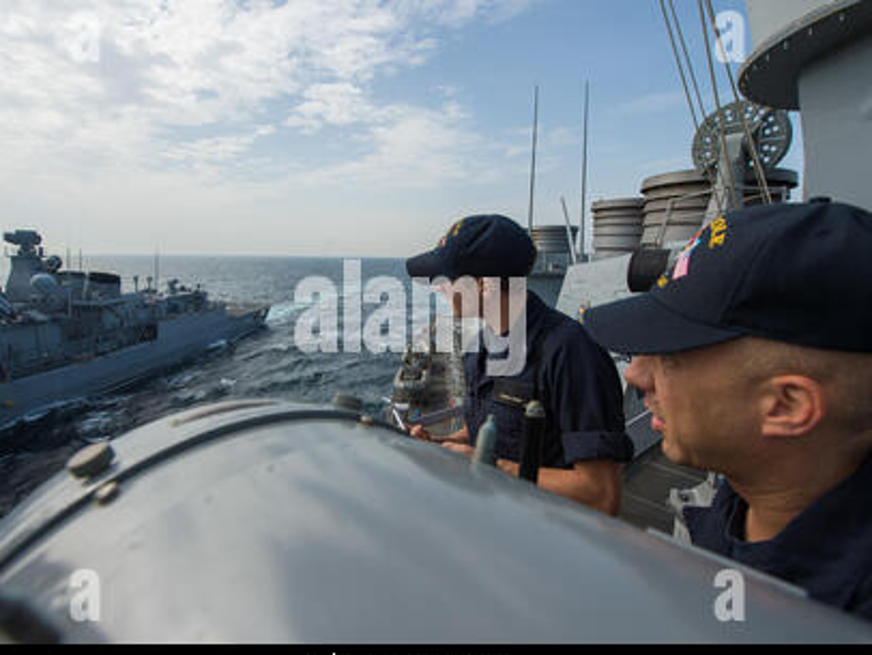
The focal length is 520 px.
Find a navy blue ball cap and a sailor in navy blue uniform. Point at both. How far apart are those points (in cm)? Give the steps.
Navy blue ball cap: pixel (477, 250), depth ~ 108.1 cm
Sailor in navy blue uniform: pixel (540, 372), depth ~ 102.5 cm
Offset in the image plane ~ 27.7 cm
Depth offset = 108.1 - 102.5 = 5.6 cm
Straight-line distance = sqrt(offset in the image plane**2 + depth offset**2) = sqrt(27.7**2 + 5.6**2) = 28.3 cm
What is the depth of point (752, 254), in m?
0.576
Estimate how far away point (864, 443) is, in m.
0.565
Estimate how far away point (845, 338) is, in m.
0.534
